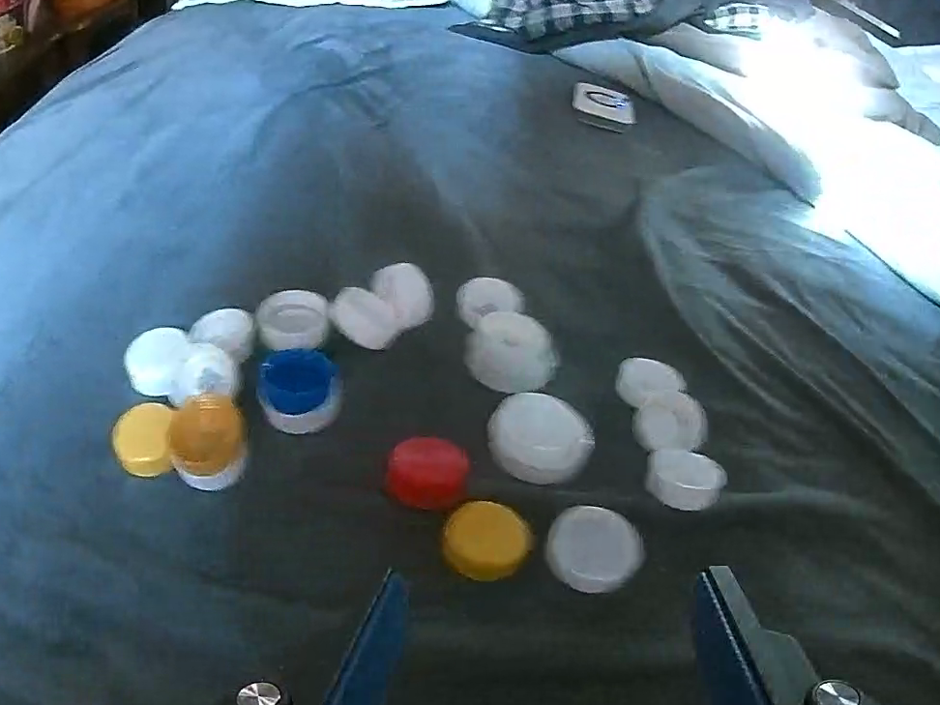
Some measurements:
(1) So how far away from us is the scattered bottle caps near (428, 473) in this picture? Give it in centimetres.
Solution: 21.3
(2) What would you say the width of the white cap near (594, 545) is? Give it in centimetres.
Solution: 3.5
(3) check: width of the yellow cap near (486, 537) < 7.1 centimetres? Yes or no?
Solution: Yes
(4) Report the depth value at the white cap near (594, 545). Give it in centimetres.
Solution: 21.3
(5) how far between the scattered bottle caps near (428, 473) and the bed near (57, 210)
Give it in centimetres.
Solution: 31.7
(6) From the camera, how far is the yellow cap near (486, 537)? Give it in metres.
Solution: 0.205
